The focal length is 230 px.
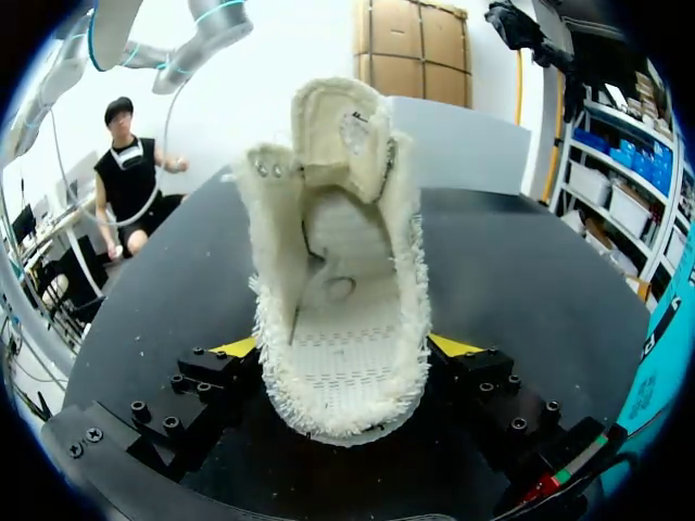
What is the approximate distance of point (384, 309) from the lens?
12.0 centimetres

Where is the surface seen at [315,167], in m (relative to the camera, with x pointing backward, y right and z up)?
(-0.151, -0.022, 0.062)

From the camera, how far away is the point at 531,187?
1.488m

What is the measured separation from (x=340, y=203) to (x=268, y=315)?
10.1 centimetres

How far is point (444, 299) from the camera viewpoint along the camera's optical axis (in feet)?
0.500

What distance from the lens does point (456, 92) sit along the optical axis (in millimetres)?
1121

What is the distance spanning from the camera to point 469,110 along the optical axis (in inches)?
10.46

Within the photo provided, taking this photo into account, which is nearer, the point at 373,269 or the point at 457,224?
the point at 373,269

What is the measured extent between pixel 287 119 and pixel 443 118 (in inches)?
50.76

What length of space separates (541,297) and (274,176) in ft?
0.745

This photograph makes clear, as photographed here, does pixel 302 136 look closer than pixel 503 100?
Yes

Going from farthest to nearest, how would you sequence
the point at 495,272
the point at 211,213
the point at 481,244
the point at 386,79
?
the point at 386,79 > the point at 211,213 > the point at 481,244 > the point at 495,272

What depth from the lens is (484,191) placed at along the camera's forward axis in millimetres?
353

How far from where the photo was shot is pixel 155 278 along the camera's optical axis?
0.169 m

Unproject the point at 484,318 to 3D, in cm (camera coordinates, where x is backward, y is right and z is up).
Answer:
(-13.4, 9.4, -4.2)

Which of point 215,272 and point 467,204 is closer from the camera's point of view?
point 215,272

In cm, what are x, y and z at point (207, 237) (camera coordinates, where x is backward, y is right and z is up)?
(-22.8, -15.9, 2.3)

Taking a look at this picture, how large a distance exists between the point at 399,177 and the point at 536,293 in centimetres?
16.5

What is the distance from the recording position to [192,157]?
4.109ft

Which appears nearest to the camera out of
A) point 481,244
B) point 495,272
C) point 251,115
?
point 495,272

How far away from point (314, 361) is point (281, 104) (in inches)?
60.61

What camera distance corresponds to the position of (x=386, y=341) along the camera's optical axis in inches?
4.00

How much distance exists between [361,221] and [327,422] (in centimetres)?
12.9
